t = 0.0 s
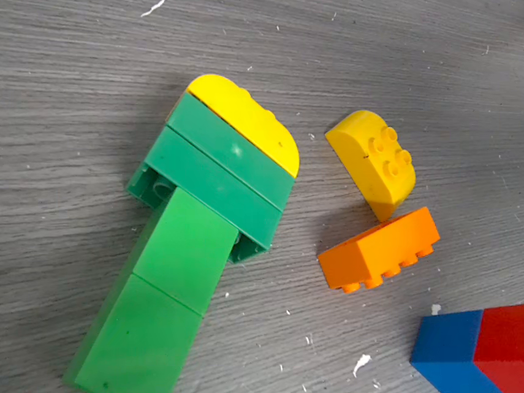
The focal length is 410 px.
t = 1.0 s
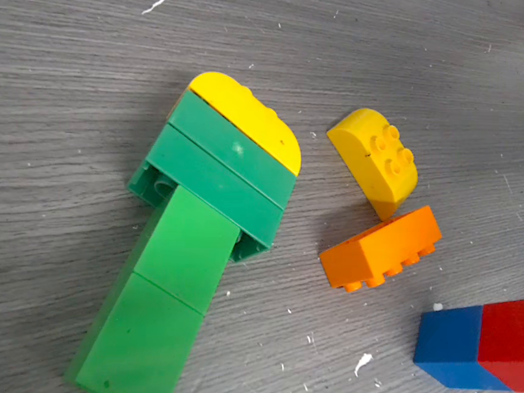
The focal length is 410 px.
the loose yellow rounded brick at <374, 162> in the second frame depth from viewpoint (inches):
10
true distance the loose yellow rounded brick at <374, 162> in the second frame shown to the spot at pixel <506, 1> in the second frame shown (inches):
14
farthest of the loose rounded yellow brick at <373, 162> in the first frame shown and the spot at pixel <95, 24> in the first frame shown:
loose rounded yellow brick at <373, 162> in the first frame shown
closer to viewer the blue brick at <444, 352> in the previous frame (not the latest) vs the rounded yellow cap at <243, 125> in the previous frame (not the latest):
rounded yellow cap
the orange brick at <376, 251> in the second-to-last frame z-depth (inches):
8
